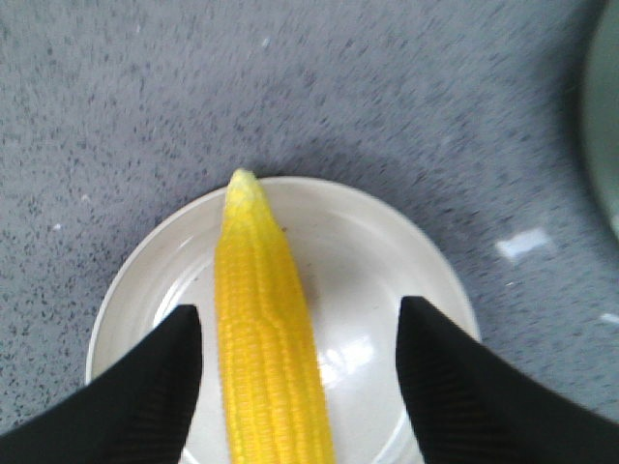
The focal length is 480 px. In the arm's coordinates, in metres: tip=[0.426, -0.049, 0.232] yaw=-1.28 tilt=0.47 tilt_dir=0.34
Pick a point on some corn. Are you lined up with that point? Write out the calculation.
Corn: at (274, 395)
Where the gripper would land: (298, 297)
Error right in the picture ≈ -0.010 m
Error up in the picture ≈ -0.041 m
Picture right, in the arm's axes = (cos(yaw), sin(yaw)) = (cos(-1.28), sin(-1.28)) = (0.287, -0.958)
Picture up, in the arm's axes = (-sin(yaw), cos(yaw)) = (0.958, 0.287)
Move = error right × picture right + error up × picture up = -0.010 × (0.287, -0.958) + (-0.041) × (0.958, 0.287) = (-0.042, -0.002) m
Target = tip + move = (0.426, -0.049) + (-0.042, -0.002) = (0.384, -0.051) m
Distance to move = √((-0.042)² + (-0.002)²) = 0.042 m
Lined up (within 0.02 m)? 0.042 ≥ 0.02, so no
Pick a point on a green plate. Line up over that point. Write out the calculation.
Green plate: at (601, 121)
Where the gripper would land: (298, 297)
Error right in the picture ≈ 0.144 m
Error up in the picture ≈ 0.085 m
Picture right, in the arm's axes = (cos(yaw), sin(yaw)) = (cos(-1.28), sin(-1.28)) = (0.287, -0.958)
Picture up, in the arm's axes = (-sin(yaw), cos(yaw)) = (0.958, 0.287)
Move = error right × picture right + error up × picture up = 0.144 × (0.287, -0.958) + 0.085 × (0.958, 0.287) = (0.123, -0.114) m
Target = tip + move = (0.426, -0.049) + (0.123, -0.114) = (0.549, -0.163) m
Distance to move = √(0.123² + (-0.114)²) = 0.168 m
Lined up before moving (within 0.02 m)? 0.168 ≥ 0.02, so no
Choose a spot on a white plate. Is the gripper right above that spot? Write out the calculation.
White plate: at (362, 256)
Where the gripper would land: (298, 297)
Error right in the picture ≈ 0.035 m
Error up in the picture ≈ 0.020 m
Picture right, in the arm's axes = (cos(yaw), sin(yaw)) = (cos(-1.28), sin(-1.28)) = (0.287, -0.958)
Picture up, in the arm's axes = (-sin(yaw), cos(yaw)) = (0.958, 0.287)
Move = error right × picture right + error up × picture up = 0.035 × (0.287, -0.958) + 0.020 × (0.958, 0.287) = (0.029, -0.028) m
Target = tip + move = (0.426, -0.049) + (0.029, -0.028) = (0.455, -0.077) m
Distance to move = √(0.029² + (-0.028)²) = 0.040 m
Lined up (within 0.02 m)? 0.040 ≥ 0.02, so no
